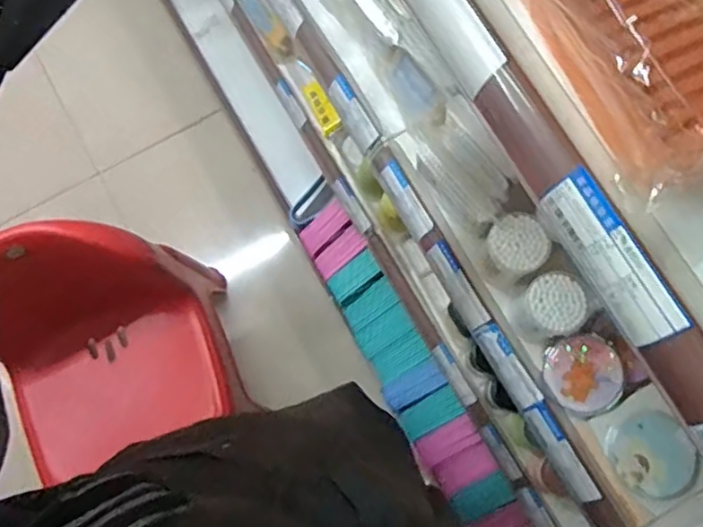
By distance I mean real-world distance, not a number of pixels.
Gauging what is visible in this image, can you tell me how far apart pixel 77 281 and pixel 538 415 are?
0.694m

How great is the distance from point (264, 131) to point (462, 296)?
93.2 cm

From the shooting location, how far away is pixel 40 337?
998 mm

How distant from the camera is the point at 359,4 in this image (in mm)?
605

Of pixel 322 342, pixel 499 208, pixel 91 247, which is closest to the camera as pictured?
pixel 499 208

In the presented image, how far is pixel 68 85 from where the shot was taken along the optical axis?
1.505 m

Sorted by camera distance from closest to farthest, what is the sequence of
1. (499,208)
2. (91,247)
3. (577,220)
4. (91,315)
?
(577,220) → (499,208) → (91,247) → (91,315)

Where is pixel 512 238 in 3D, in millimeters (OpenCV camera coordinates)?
(135, -21, 538)

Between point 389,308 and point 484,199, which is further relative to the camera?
point 389,308

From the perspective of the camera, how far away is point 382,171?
642 millimetres

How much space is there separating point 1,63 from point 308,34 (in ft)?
1.329

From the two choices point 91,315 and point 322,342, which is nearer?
point 91,315

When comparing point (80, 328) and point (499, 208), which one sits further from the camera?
point (80, 328)

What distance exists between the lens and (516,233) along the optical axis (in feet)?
1.769

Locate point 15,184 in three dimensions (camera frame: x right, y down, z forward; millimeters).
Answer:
(-762, -180, 1469)

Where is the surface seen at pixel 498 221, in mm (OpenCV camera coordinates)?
(124, -35, 541)

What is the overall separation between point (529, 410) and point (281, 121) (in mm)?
996

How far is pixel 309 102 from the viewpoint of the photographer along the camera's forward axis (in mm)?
945

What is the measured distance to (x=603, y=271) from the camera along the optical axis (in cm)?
32.0

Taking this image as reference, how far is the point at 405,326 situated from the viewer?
1.087 meters

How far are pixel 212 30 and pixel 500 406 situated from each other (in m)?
0.960

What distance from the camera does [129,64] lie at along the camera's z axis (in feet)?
4.890

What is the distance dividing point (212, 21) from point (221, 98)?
0.548 feet
